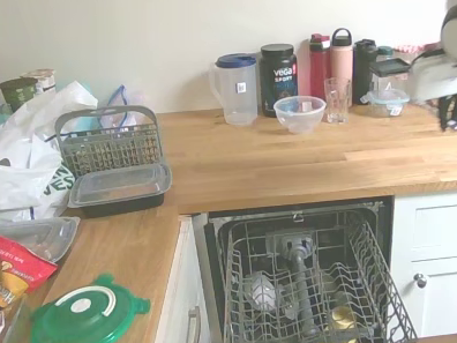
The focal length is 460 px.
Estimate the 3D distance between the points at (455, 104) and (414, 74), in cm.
13.4
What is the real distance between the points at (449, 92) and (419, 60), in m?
0.099
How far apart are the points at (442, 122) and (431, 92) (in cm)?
10.9
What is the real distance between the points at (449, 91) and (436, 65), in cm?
7.3
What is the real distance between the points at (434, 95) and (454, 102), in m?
0.074
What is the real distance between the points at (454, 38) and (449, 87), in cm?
18.1
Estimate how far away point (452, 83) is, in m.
0.870
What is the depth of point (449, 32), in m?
0.809
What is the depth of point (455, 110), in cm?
92.4
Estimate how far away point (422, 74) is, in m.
0.840
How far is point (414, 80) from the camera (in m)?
0.852
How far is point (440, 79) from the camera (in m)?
0.859
